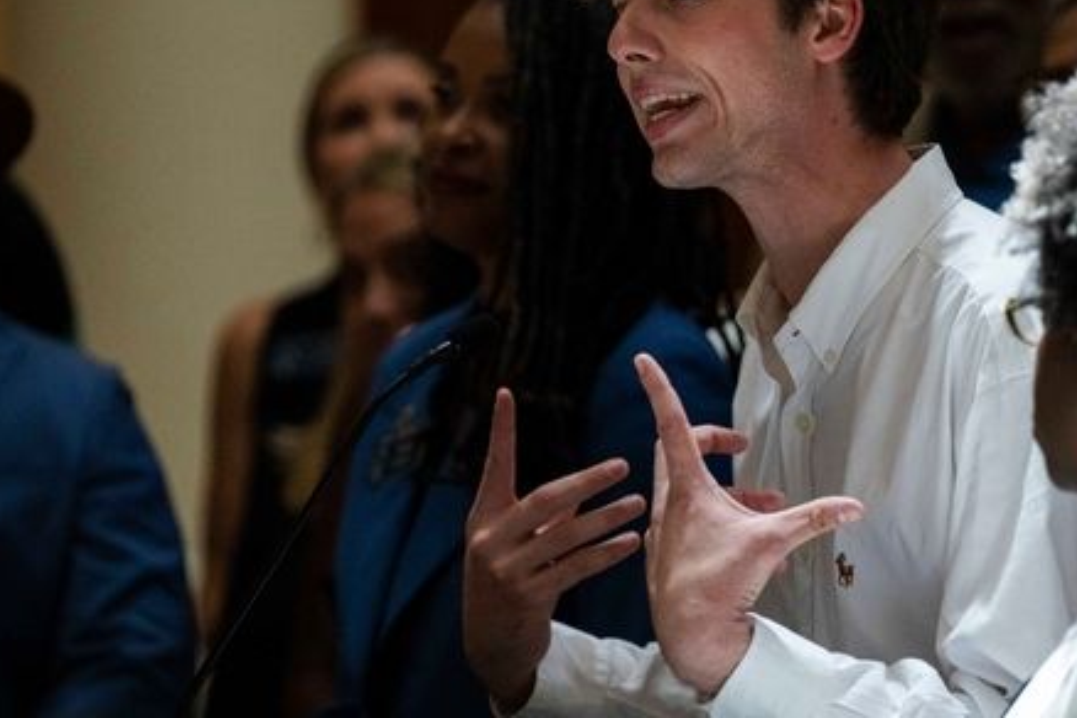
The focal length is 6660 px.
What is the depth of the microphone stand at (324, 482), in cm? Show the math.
Edge pixels: (479, 316), (186, 697)
True size ≈ 43.5 cm
Size in the image = √((479 - 186)² + (697 - 316)²) = 481 px
Distance = focal length · true size / size in the image = 6660 · 43.5 / 481 = 602.3 cm
